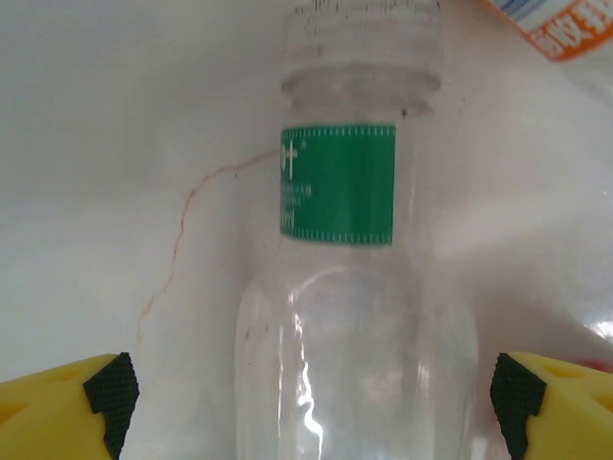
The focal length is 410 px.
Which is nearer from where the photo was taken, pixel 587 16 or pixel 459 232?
pixel 587 16

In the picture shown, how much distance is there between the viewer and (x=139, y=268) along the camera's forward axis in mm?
151

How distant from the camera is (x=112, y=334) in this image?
0.522 feet

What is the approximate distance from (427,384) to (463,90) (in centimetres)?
10.4

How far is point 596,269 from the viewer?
0.134m

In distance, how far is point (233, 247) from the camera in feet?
0.476

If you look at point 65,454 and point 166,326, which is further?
point 166,326

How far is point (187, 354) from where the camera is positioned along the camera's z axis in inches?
6.21

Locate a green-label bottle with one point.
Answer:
(340, 183)

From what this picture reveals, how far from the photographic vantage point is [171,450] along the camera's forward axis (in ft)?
0.556

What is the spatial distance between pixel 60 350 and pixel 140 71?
0.116 meters

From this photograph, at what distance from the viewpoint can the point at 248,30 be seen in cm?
12.7

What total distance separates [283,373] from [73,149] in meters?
0.112

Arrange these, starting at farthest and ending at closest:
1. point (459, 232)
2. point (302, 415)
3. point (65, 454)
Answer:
point (302, 415) > point (459, 232) > point (65, 454)

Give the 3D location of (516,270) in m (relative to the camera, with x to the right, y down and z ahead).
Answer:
(0.071, 0.014, 0.137)

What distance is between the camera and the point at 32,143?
0.143 m

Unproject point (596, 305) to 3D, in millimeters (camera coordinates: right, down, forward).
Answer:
(99, 26, 137)

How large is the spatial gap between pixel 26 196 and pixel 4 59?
0.158 ft
